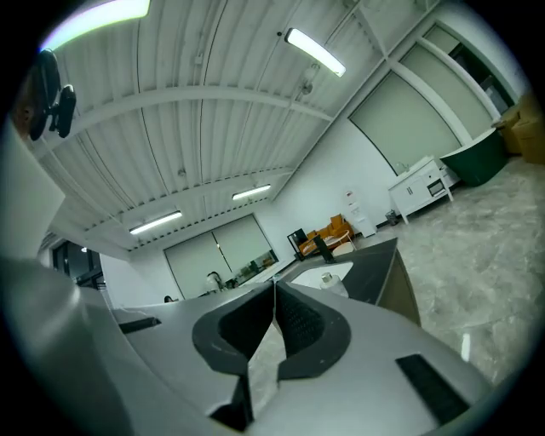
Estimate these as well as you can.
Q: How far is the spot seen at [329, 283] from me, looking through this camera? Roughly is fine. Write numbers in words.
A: one foot
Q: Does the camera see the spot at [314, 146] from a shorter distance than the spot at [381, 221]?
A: nope
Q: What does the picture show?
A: A tilted fisheye view of a large bright room with a ribbed ceiling, strip lights, window blinds, a white cabinet, a dark green tub and orange seating, with dark gripper fingers over a grey surface in front.
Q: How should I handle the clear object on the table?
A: Grip it gently and keep it upright
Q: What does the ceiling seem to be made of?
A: Corrugated metal panels
